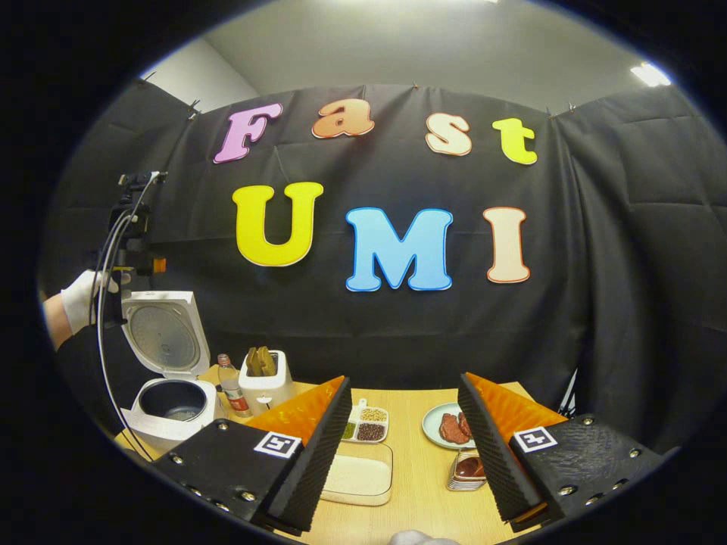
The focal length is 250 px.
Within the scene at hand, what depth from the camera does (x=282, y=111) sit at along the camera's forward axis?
2.516 feet

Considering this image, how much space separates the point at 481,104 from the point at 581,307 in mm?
1068

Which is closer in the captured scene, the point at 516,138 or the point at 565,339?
the point at 565,339

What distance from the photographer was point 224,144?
2.560ft

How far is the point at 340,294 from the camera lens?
2.513 feet

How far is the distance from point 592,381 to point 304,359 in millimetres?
1046

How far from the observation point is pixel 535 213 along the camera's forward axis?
2.376 ft

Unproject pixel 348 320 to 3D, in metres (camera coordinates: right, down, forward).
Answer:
(-0.050, 0.173, 0.766)

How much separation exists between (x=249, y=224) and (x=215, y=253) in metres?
0.186

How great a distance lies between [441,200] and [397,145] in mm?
278

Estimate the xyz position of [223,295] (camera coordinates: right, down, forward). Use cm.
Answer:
(-52.0, 9.0, 78.5)

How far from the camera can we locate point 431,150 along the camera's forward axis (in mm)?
748

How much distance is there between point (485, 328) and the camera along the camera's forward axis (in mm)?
732

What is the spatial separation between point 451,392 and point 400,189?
0.750 m

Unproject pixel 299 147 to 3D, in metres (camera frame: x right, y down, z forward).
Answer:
(-0.251, -0.509, 0.762)

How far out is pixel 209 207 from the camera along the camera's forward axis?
2.561 feet

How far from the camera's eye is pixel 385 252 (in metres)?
0.757

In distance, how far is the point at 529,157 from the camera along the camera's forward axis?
733mm

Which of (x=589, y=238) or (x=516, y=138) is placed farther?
(x=516, y=138)

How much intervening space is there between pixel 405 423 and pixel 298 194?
829mm
